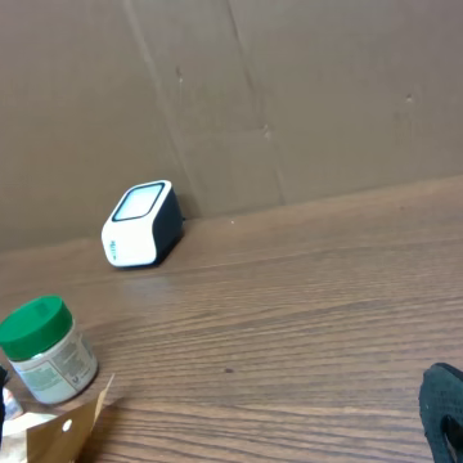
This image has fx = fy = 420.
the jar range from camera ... 36.7 cm
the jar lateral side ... left
